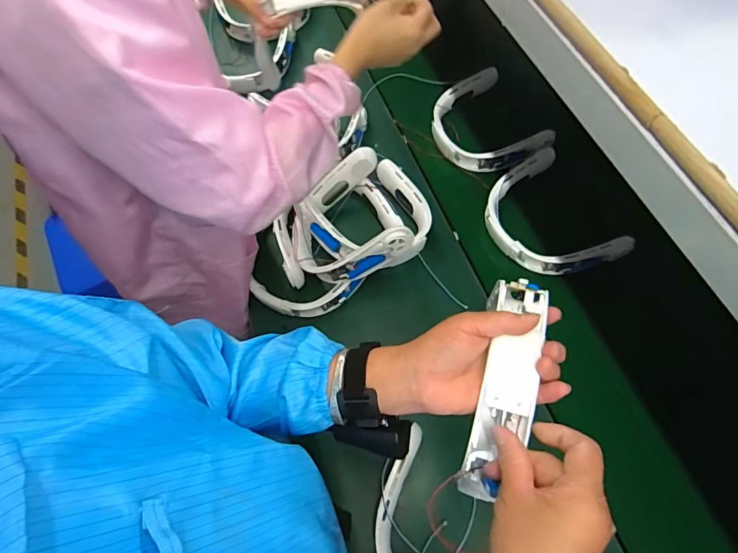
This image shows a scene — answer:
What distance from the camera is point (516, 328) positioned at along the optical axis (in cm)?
35.0

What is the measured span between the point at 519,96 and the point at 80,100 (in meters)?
0.82

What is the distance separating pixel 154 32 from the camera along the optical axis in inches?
13.39

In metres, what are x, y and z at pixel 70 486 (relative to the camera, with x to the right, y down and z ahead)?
(-0.134, 0.094, 0.195)

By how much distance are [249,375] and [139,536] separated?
190 millimetres

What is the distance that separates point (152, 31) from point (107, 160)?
13.2 cm

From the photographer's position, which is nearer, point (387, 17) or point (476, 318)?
point (476, 318)

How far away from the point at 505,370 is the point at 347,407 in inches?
5.43

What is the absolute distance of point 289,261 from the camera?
0.74 metres

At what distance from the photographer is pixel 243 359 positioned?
409 mm

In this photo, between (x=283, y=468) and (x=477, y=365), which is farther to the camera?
(x=477, y=365)

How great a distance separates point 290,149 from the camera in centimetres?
51.4

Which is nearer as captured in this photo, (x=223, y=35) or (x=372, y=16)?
(x=372, y=16)

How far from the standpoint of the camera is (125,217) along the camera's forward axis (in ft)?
1.75

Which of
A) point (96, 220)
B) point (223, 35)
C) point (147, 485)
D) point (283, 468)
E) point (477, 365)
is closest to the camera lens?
point (147, 485)

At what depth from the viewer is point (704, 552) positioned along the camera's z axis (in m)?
0.61

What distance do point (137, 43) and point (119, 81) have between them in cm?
3.2

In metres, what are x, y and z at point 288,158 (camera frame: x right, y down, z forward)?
(-0.096, -0.140, 0.514)

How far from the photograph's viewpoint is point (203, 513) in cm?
25.0

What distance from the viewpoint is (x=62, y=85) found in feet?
1.12

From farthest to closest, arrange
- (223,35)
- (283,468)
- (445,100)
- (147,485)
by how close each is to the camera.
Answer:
(223,35)
(445,100)
(283,468)
(147,485)

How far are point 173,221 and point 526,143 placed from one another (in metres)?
0.64

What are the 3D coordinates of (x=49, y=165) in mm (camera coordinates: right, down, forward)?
(-313, -109, 426)
